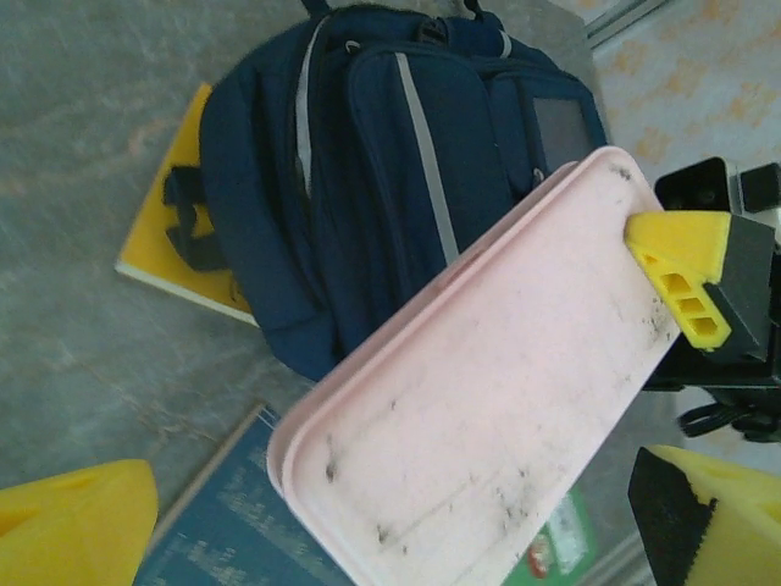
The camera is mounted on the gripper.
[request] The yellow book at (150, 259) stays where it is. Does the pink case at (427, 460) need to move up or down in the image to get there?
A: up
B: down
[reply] A
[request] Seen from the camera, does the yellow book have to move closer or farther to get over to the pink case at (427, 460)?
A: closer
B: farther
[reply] A
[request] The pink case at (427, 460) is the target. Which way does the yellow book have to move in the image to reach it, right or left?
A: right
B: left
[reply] A
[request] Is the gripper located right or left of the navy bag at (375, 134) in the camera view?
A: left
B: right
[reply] B
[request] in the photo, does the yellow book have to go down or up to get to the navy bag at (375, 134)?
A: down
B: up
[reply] B
